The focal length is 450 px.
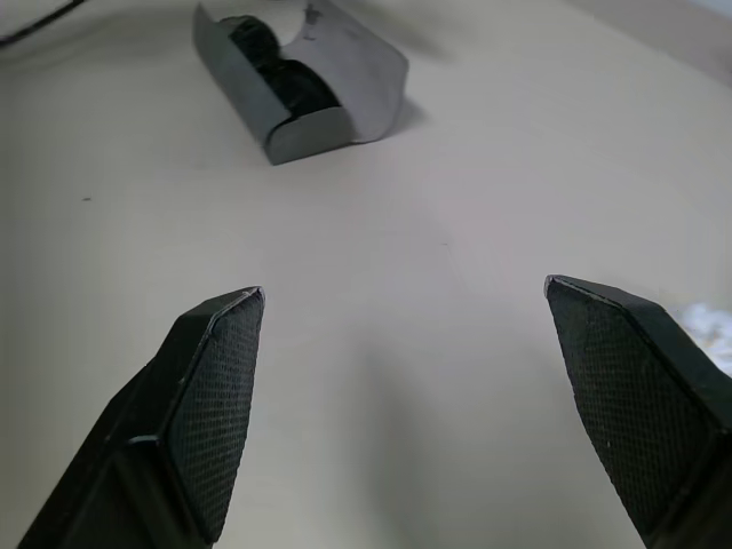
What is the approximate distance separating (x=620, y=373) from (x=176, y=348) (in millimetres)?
70

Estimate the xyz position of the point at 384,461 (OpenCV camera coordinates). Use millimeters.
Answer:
(9, 66, 160)

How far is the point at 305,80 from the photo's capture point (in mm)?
279

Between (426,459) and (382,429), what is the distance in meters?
0.019

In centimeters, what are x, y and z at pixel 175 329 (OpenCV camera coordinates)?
(-2.9, 0.9, 7.1)

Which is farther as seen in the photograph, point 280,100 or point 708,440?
point 280,100

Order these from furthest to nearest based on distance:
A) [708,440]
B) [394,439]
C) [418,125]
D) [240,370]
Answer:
[418,125] > [394,439] > [240,370] > [708,440]

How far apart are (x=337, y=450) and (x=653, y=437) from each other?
0.114 m

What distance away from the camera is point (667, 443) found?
62 mm

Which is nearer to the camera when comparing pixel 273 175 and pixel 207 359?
pixel 207 359

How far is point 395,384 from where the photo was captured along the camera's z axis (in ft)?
0.591

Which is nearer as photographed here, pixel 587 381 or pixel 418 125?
pixel 587 381

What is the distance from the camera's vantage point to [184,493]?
6.0 cm

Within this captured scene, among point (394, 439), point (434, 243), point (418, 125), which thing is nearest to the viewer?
point (394, 439)

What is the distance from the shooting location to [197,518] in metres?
0.064

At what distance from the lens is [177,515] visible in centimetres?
6.2

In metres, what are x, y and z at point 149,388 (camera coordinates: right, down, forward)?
(-0.028, 0.016, 0.061)

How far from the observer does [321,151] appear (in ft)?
0.937

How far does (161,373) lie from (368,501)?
0.110 meters

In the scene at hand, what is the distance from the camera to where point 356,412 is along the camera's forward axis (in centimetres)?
17.1

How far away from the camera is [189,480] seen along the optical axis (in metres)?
0.061
